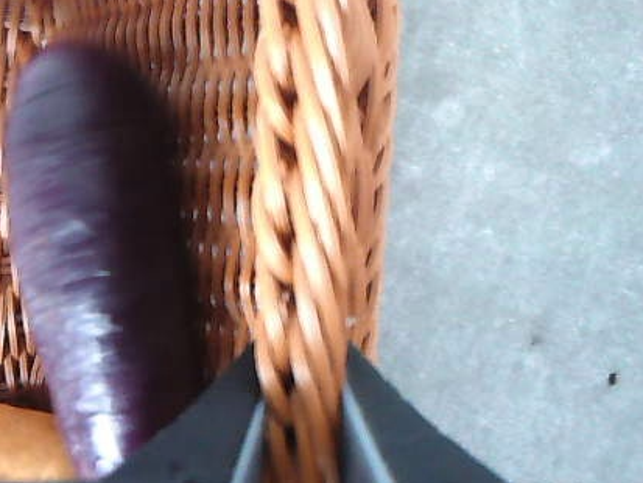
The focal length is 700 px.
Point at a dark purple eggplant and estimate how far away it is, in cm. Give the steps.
Position in the image: (98, 248)
Endpoints: (18, 268), (185, 245)
Apparent span = √((185 − 18)² + (268 − 245)²) = 169 px
True span ≈ 4.5 cm
Depth = focal length × true span ÷ apparent span = 700 × 4.5 ÷ 169 = 18.6 cm
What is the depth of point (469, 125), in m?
0.246
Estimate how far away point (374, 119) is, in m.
0.144
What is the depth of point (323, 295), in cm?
10.4
